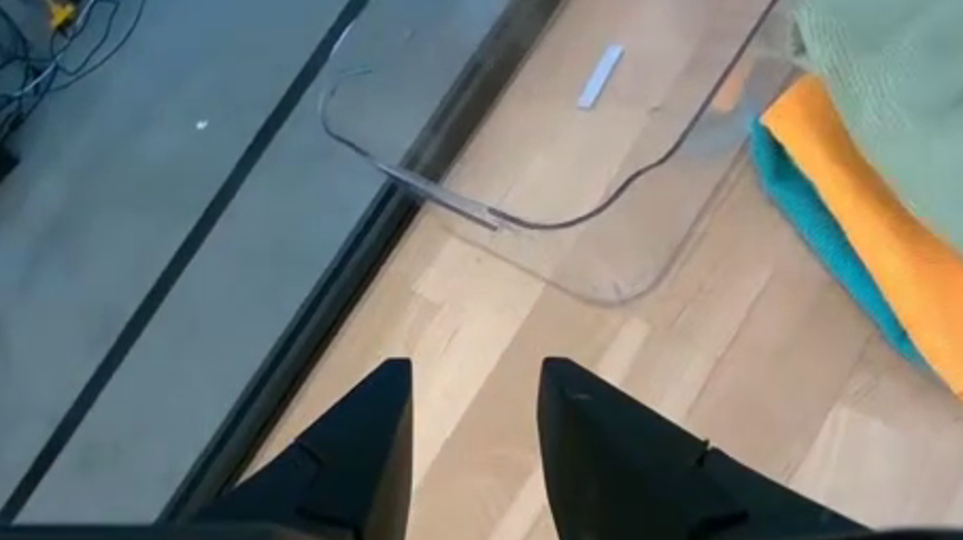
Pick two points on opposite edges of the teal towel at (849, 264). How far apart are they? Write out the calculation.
Actual size ≈ 11.5 cm
Edges: (751, 142), (916, 347)
Apparent size = sqrt((916 - 751)^2 + (347 - 142)^2) = 263 px
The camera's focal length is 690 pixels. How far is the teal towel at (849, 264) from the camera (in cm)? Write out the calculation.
Distance = focal length * actual size / apparent size = 690 * 11.5 / 263 = 30.2 cm
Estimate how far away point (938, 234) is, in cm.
25.0
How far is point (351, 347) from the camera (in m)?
0.405
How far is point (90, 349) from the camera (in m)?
1.870
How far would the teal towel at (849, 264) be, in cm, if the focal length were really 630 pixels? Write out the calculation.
Distance = focal length * actual size / apparent size = 630 * 11.5 / 263 = 27.5 cm
